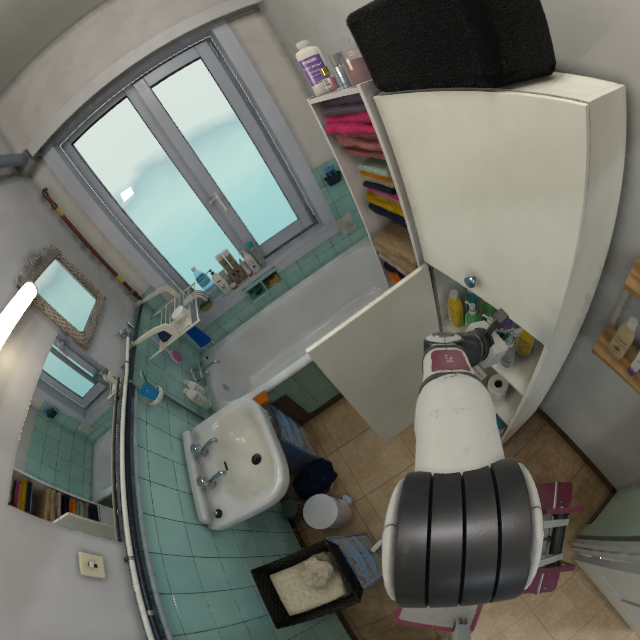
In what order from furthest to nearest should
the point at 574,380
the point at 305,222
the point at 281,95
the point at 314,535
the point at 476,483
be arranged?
the point at 305,222 → the point at 314,535 → the point at 281,95 → the point at 574,380 → the point at 476,483

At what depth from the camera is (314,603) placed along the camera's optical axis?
668 millimetres

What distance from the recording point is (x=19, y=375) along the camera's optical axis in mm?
540

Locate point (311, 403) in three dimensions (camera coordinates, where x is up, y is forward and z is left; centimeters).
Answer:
(-58.8, 194.7, 6.0)

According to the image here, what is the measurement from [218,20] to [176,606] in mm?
2653

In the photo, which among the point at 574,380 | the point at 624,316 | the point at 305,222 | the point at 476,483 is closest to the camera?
the point at 476,483

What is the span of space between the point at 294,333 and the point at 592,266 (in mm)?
2064

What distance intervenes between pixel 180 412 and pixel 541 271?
1.65 metres

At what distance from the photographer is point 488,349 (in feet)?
1.50

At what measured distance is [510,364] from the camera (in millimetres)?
861

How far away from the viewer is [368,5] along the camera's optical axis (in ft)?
0.97

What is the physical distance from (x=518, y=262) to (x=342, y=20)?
117.7 cm

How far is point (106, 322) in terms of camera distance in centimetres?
120.9

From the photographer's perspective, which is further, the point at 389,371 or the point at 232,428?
the point at 232,428

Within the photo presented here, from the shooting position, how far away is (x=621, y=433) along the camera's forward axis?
26.47 inches

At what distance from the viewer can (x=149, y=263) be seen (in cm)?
159.5

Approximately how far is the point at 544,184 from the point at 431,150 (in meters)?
0.28

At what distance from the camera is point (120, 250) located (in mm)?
1444

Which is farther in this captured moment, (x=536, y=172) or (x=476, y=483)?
(x=536, y=172)

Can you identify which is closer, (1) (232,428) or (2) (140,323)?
(1) (232,428)

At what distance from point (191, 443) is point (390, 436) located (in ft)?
3.73

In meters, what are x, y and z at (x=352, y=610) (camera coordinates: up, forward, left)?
(-1.711, 1.041, -0.191)

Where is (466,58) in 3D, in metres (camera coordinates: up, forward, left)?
(0.403, 0.263, -0.226)
